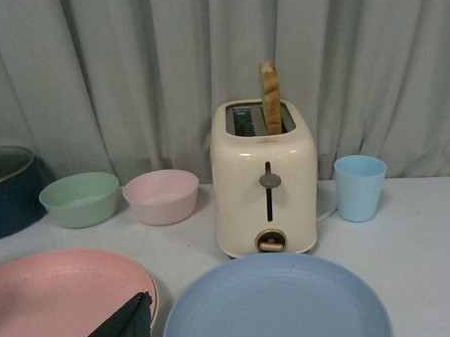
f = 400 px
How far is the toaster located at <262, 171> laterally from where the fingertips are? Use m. Left by 0.011 m.
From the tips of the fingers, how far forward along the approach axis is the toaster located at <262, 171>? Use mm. 332 mm.
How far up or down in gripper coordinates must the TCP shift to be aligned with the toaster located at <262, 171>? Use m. Down by 0.122 m.
